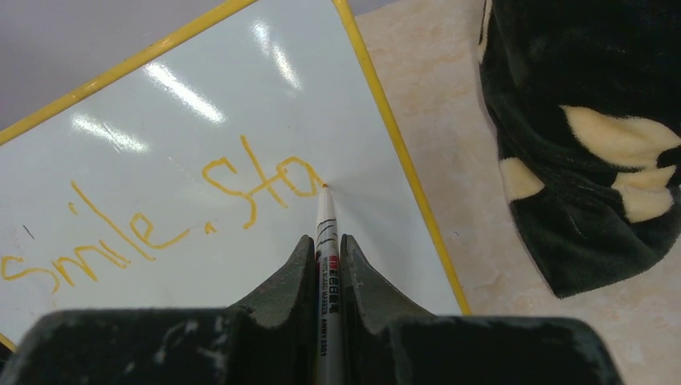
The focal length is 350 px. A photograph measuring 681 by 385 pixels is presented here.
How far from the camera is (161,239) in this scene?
22.5cm

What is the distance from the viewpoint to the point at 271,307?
0.241 ft

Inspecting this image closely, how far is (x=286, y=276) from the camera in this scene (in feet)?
0.31

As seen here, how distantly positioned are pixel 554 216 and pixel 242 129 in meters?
0.26

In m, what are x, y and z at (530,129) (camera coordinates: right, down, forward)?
(0.166, -0.057, 0.301)

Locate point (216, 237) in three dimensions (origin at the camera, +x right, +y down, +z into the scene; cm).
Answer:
(-8.0, 2.8, 22.2)

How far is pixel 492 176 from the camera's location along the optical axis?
13.35 inches

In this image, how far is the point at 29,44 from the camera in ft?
1.72

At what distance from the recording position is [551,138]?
11.19 inches

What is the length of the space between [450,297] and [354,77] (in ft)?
0.52

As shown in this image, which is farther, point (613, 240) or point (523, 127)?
point (523, 127)

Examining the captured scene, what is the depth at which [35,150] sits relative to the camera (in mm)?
201

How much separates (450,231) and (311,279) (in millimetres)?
265

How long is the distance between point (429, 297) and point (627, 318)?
16.3 centimetres

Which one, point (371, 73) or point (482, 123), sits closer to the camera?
point (371, 73)

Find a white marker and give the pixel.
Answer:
(328, 265)

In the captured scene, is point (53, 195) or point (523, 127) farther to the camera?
point (523, 127)

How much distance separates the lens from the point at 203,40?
170 millimetres
